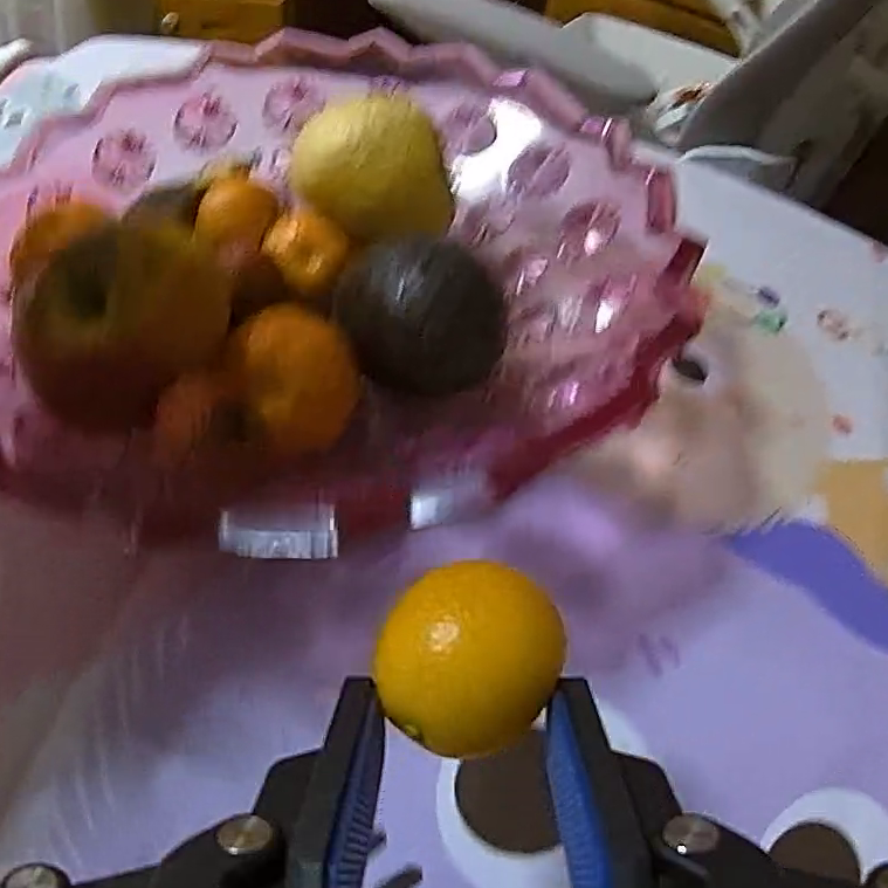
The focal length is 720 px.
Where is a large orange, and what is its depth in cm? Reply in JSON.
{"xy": [288, 358], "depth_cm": 19.5}
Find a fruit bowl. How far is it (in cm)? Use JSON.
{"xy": [568, 215], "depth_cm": 27.0}
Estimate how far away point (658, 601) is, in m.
0.23
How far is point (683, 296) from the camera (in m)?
0.21
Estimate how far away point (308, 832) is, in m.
0.08
